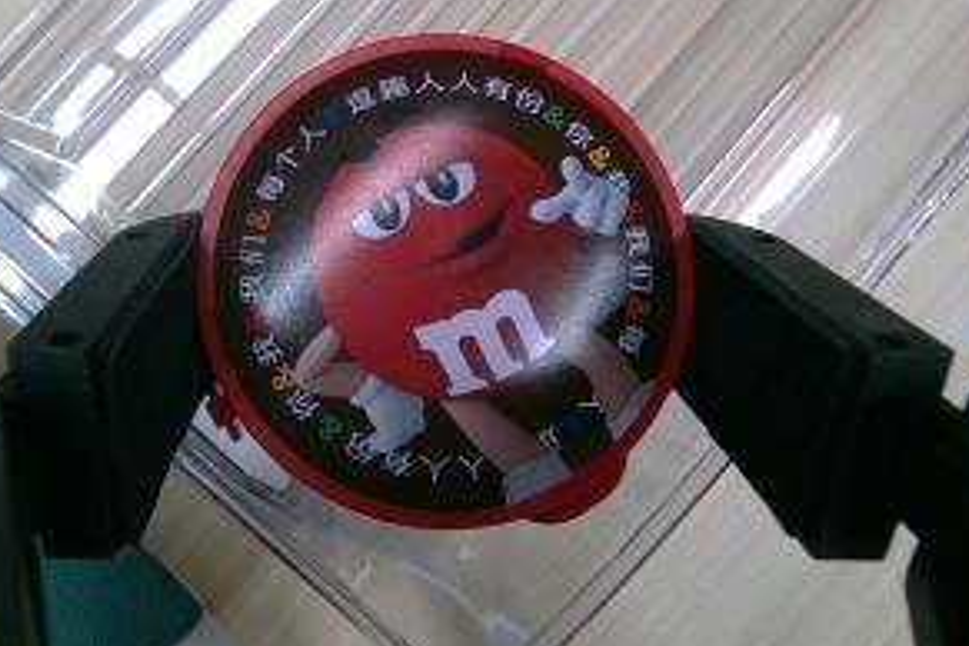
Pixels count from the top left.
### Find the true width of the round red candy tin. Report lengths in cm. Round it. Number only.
6

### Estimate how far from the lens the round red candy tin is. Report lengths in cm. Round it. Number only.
9

